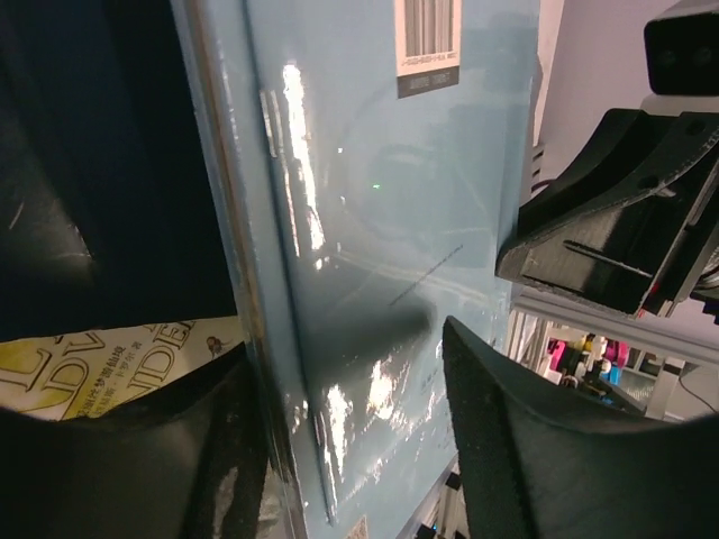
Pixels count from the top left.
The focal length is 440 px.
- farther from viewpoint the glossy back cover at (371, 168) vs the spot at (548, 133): The spot at (548, 133).
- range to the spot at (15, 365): 115 mm.
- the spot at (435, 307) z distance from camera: 155 mm.
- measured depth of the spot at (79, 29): 97 mm.
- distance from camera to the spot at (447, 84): 128 mm.
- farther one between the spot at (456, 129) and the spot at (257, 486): The spot at (456, 129).
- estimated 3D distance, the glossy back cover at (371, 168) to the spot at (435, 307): 65 mm.
